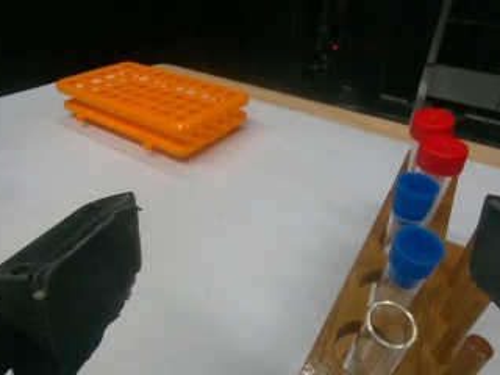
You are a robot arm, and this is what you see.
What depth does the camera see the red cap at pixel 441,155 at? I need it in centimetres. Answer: 14.7cm.
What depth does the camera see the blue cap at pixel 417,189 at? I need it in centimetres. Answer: 13.7cm.
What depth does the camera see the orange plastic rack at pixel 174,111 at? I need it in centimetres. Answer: 38.5cm.
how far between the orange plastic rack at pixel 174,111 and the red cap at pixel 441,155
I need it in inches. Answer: 12.1in.
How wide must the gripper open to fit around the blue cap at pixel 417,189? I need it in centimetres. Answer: 1.5cm.
